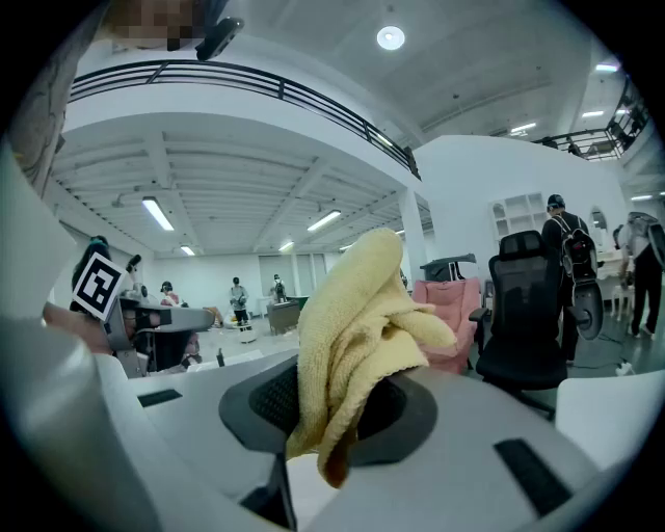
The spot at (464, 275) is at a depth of 159.6 centimeters.
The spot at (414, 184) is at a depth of 266.2 centimeters.
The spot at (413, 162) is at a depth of 334.5 centimeters.
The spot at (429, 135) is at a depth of 426.3 centimeters.
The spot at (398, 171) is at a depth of 229.2 centimeters.
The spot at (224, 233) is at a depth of 366.8 centimeters.
